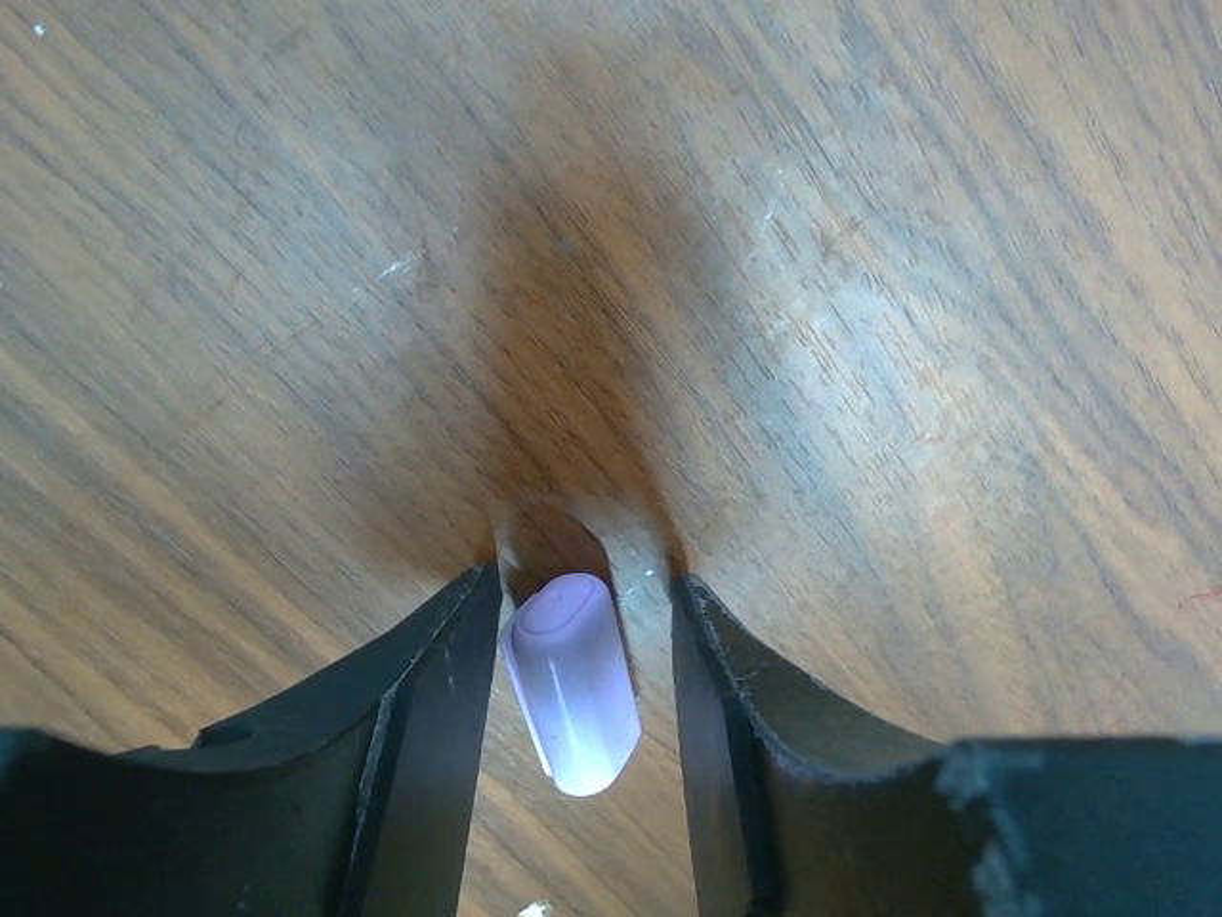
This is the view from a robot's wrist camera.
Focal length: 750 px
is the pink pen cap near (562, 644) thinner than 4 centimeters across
Yes.
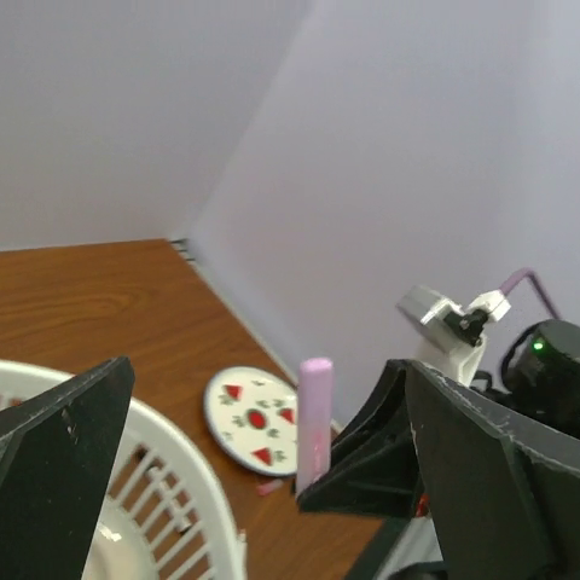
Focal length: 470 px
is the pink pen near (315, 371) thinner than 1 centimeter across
No.
